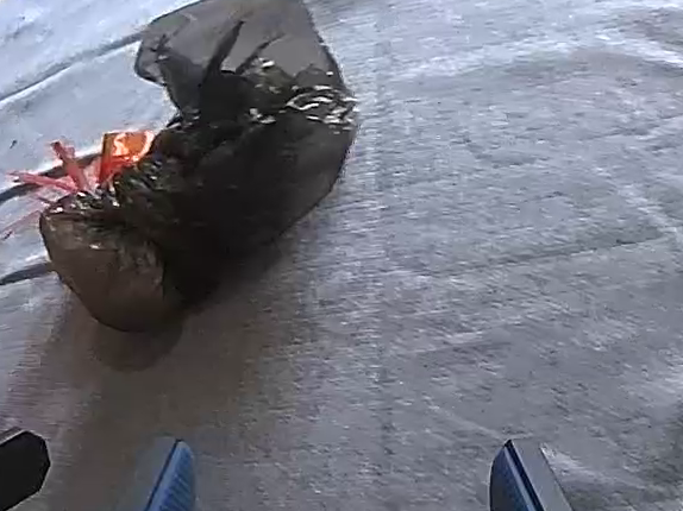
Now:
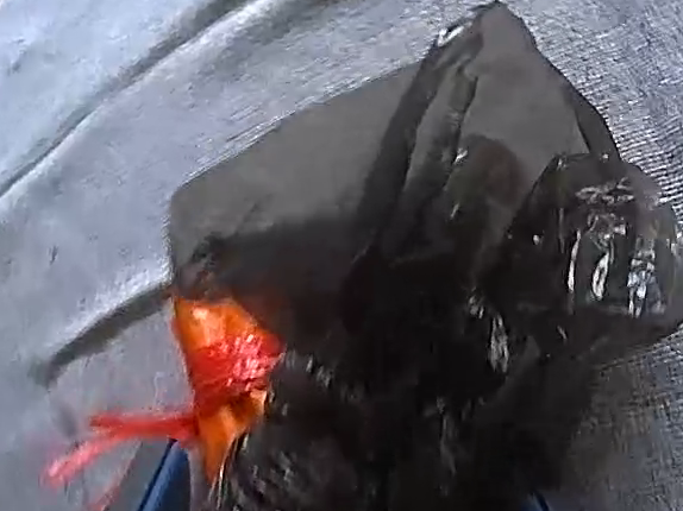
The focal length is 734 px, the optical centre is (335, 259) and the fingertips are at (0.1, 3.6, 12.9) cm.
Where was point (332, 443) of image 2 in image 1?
[175, 160]
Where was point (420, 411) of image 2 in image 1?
[216, 144]
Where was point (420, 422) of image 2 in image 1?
[215, 147]
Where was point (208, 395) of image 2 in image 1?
[110, 180]
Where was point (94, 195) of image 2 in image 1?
[55, 113]
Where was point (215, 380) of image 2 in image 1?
[115, 166]
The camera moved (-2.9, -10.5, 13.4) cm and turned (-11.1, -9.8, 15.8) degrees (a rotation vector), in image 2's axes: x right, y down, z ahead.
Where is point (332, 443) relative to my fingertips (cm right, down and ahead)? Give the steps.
Same point in image 1: (175, 160)
Lens distortion: small
Corrected for the turn = (175, 160) rotated by (11.1, 9.8, -15.8) degrees = (257, 47)
Shift in y = 47 − 443 = -396 px
Pixels from centre = 47 − 259 = -212 px
Depth = (focal length × move down − pixels from centre × move ahead) / shift = (734 × (-10.5) − (-212) × 13.4) / (-396) = (-7707 − (-2840.8)) / (-396) = -4866.2 / (-396) = 12.3 cm
Right of the camera = (x − centre x) × depth / focal length = (332 − 335) × 12.3 / 734 = -0.1 cm
Down from the camera = (y − centre y) × depth / focal length = (443 − 259) × 12.3 / 734 = 3.1 cm
Offset = (right, down, depth) − fingertips = (-0.1, 3.1, 12.3) − (0.1, 3.6, 12.9) = (-0.2, -0.5, -0.6) cm
Between the fingers? yes
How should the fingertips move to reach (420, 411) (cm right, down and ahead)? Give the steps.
Same point in image 1: (216, 144)
Lens distortion: small
Corrected for the turn = (216, 144) rotated by (11.1, 9.8, -15.8) degrees = (291, 18)
Shift in y = 18 − 411 = -393 px
Pixels from centre = 18 − 259 = -241 px
Depth = (focal length × move down − pixels from centre × move ahead) / shift = (734 × (-10.5) − (-241) × 13.4) / (-393) = (-7707 − (-3229.4)) / (-393) = -4477.6 / (-393) = 11.4 cm
Right of the camera = (x − centre x) × depth / focal length = (420 − 335) × 11.4 / 734 = 1.3 cm
Down from the camera = (y − centre y) × depth / focal length = (411 − 259) × 11.4 / 734 = 2.4 cm
Offset = (right, down, depth) − fingertips = (1.3, 2.4, 11.4) − (0.1, 3.6, 12.9) = (1.2, -1.2, -1.5) cm
Between the fingers? maybe
